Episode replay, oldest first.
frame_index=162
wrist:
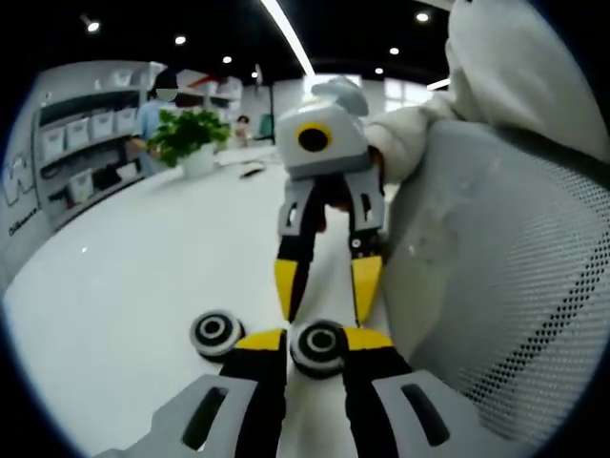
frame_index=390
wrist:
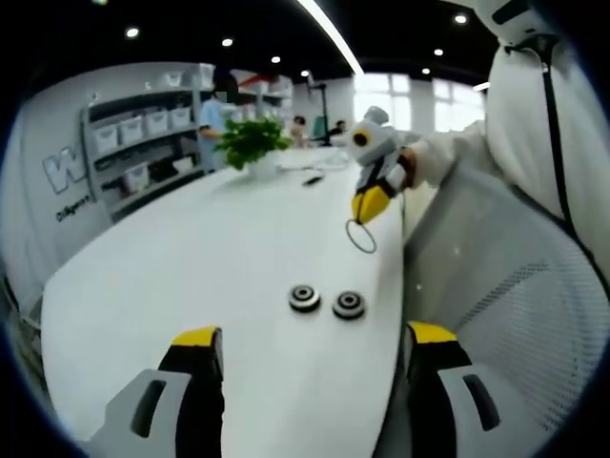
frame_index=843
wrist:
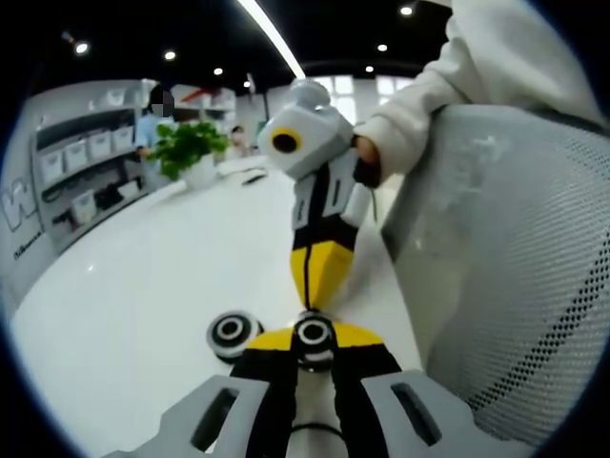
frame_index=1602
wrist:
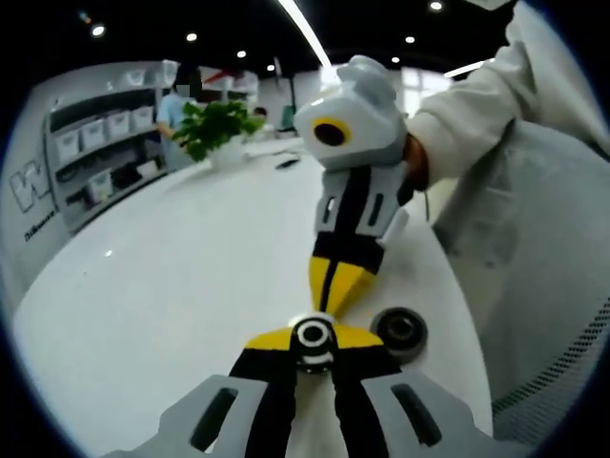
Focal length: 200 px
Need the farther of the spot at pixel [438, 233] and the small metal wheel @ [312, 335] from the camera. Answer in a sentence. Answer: The spot at pixel [438, 233] is the more distant one.
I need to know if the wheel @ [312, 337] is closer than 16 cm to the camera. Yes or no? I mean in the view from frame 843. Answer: Yes.
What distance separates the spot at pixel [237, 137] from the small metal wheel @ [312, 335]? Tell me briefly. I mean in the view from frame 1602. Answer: Straight line: 77 cm.
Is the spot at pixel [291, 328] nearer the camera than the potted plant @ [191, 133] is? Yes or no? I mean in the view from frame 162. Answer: Yes.
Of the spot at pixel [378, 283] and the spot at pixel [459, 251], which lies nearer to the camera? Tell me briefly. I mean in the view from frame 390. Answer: The spot at pixel [459, 251].
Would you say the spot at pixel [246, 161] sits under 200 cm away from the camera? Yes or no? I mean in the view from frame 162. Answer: Yes.
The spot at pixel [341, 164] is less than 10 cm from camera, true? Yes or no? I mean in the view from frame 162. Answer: No.
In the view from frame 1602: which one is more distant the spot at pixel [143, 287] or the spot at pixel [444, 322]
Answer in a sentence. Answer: The farther one is the spot at pixel [143, 287].
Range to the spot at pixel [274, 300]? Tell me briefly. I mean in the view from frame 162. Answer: Roughly 18 cm from the viewpoint.
